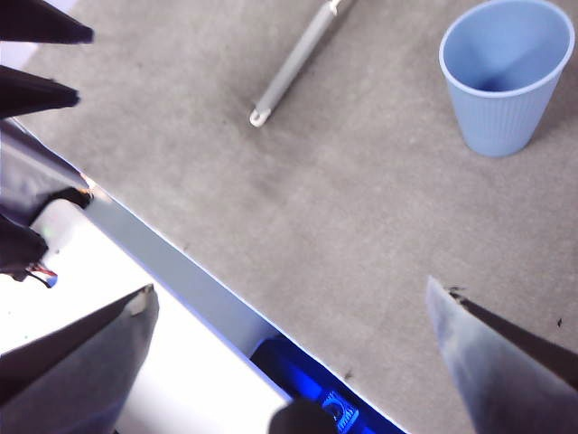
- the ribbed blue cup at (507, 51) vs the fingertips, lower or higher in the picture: Higher.
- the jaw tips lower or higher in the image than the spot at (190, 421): Higher.
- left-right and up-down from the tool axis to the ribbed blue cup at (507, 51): Right 160mm, up 76mm.
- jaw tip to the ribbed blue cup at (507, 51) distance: 280mm.
